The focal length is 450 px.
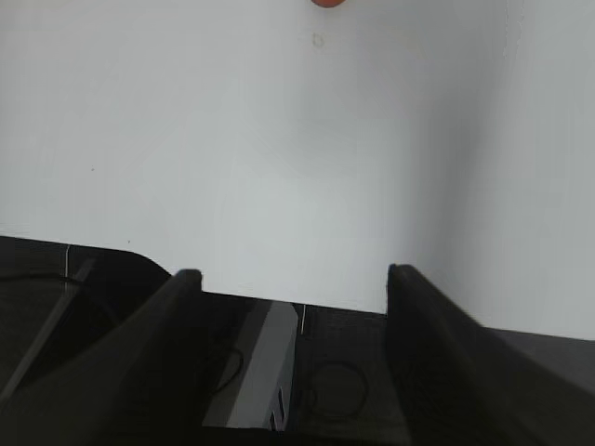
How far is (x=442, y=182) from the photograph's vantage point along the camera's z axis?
304mm

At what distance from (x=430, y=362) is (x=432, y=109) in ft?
0.766

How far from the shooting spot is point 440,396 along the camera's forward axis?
0.272ft

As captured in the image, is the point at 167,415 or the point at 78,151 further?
the point at 78,151

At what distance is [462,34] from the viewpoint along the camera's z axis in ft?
0.925

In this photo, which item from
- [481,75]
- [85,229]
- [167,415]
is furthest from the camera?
[85,229]

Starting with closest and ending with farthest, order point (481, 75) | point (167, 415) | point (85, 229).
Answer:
point (167, 415), point (481, 75), point (85, 229)

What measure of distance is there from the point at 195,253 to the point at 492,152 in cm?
21.4

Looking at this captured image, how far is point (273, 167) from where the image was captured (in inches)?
12.23

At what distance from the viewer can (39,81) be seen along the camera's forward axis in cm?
31.0

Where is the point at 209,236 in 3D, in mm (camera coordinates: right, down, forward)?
(-64, 21, 326)

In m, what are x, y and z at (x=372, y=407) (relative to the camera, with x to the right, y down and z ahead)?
(0.163, 0.449, 1.028)

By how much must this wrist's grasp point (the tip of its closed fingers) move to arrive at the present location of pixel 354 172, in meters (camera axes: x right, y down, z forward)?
(0.038, -0.049, 0.186)

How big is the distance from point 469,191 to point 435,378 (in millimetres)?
239

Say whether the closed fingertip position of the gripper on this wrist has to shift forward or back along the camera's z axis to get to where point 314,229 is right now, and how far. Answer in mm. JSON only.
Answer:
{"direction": "forward", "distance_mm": 197}

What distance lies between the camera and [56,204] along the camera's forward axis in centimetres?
33.0

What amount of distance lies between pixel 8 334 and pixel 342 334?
88.7cm

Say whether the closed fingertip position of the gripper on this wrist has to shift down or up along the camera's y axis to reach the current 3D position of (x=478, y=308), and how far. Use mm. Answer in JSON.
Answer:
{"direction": "down", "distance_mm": 46}

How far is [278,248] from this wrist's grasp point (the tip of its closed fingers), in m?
0.203

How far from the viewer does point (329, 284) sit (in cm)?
32.7

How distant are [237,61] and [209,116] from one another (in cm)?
4.0

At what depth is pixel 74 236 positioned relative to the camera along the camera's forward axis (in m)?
0.335

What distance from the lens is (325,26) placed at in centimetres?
28.7

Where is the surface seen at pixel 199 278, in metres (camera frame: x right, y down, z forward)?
(-0.025, 0.018, 0.113)

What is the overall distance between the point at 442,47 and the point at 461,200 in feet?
0.323
